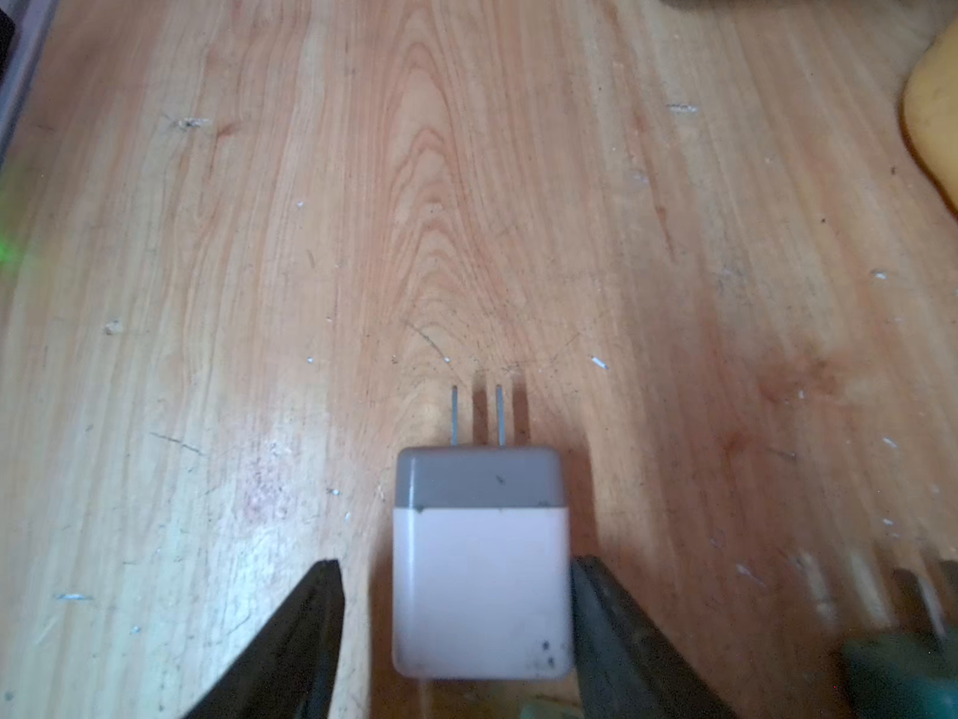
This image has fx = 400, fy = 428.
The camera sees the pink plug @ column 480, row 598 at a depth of 3.4 inches.
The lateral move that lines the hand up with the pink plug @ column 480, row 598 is 0.2 inches right.
